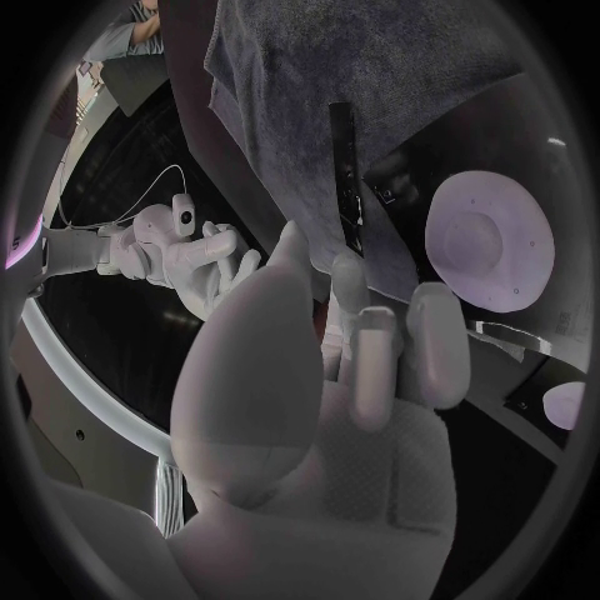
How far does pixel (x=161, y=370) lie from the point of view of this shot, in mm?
It's roughly 1069 mm from the lens.
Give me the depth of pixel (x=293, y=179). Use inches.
Estimated at 7.0 in.
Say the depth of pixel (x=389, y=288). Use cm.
About 18.2 cm.
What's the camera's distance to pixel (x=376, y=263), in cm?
Estimated at 17.1 cm.
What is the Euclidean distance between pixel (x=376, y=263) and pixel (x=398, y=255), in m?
Estimated: 0.034 m.
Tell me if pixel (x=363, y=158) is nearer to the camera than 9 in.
Yes
